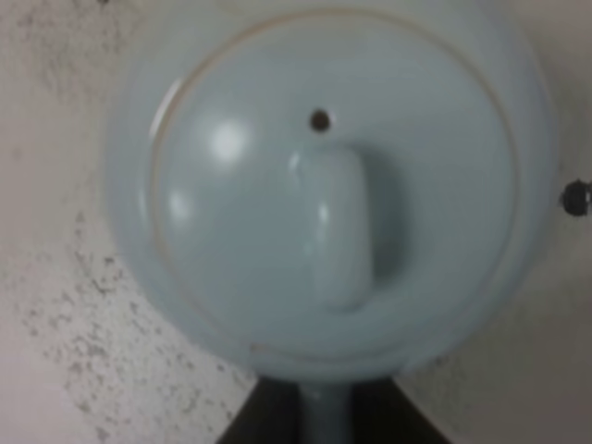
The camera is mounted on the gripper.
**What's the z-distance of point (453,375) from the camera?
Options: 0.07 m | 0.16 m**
0.16 m

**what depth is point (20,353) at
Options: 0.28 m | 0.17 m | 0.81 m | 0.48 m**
0.17 m

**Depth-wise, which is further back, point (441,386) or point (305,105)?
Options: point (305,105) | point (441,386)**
point (441,386)

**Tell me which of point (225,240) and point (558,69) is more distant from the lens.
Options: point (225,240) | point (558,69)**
point (558,69)

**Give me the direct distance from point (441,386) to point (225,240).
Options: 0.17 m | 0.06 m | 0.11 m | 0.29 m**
0.11 m

